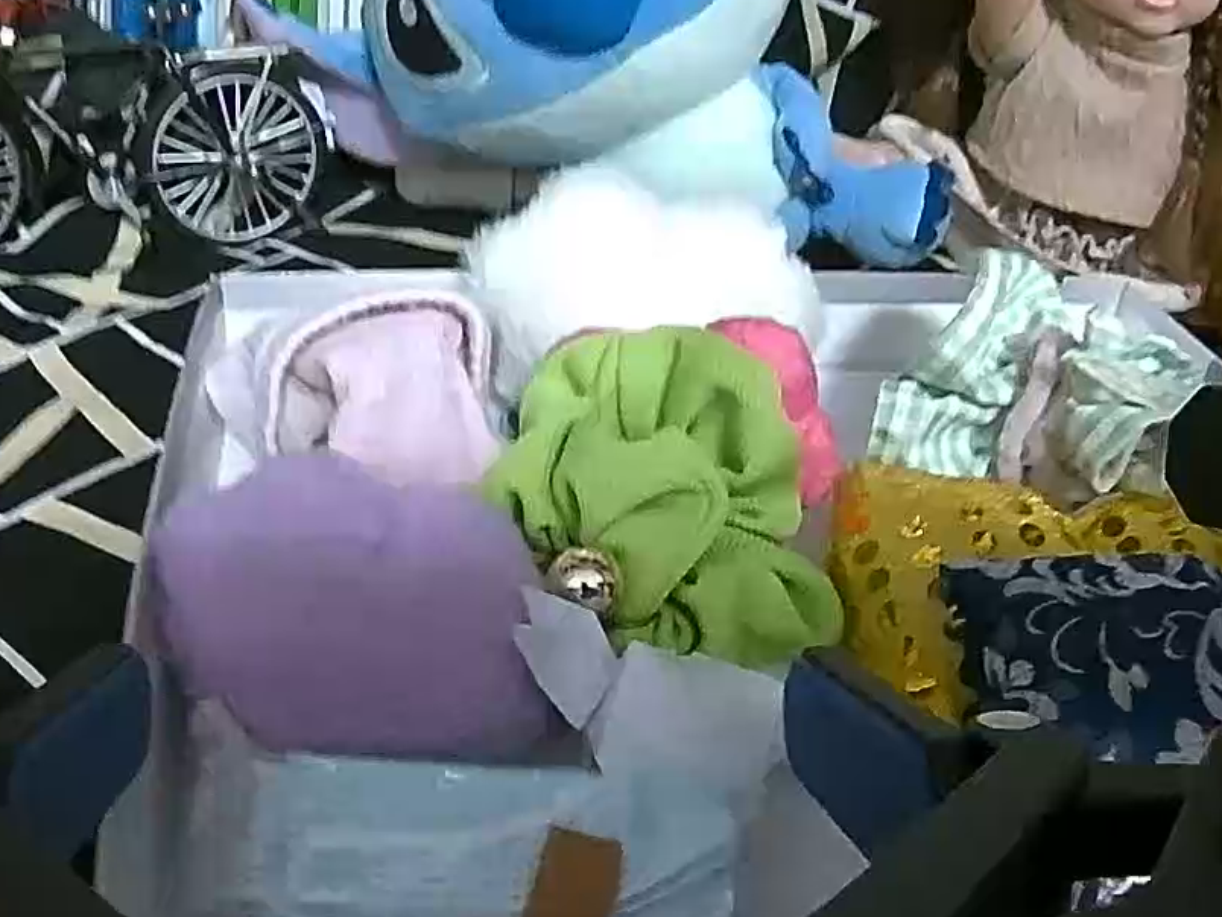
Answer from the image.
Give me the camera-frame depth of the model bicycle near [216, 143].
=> I'd say 40.9 cm.
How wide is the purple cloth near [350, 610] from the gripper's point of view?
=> 6.7 cm, roughly.
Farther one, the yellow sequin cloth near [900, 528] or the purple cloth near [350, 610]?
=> The yellow sequin cloth sits farther back.
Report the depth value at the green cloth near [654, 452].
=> It's about 22.0 cm away.
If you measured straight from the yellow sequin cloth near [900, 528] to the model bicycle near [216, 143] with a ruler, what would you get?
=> 28.7 cm
